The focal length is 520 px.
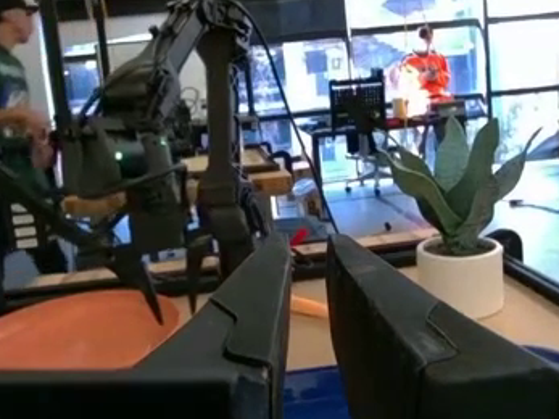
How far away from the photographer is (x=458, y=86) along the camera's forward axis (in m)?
4.812

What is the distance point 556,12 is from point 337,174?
2513mm

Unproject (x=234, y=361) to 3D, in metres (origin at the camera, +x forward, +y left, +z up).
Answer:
(0.061, 0.005, -0.017)

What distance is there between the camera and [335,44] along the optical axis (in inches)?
183.64

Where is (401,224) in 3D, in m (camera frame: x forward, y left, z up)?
(3.664, -0.839, -0.101)

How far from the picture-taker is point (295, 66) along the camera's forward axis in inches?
183.82

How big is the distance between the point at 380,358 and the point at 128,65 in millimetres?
525

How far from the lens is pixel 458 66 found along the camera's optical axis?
4786 millimetres

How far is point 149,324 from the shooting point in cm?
62.7

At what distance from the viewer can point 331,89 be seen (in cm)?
446.4

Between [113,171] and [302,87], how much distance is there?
14.332 feet

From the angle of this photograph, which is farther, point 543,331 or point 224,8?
point 224,8

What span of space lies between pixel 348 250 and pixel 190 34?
0.578m

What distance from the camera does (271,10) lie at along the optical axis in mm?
4599

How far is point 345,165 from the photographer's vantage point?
4730 mm

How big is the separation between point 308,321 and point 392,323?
580 millimetres

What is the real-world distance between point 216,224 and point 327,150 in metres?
4.049

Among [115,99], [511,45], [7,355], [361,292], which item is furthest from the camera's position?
[511,45]

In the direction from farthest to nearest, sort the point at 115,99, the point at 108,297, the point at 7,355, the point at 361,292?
the point at 108,297, the point at 7,355, the point at 115,99, the point at 361,292

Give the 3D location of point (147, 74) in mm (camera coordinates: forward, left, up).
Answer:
(524, 134, 136)

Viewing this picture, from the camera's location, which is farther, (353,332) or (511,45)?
(511,45)

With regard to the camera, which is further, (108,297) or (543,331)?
(108,297)

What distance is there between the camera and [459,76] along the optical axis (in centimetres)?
480.1
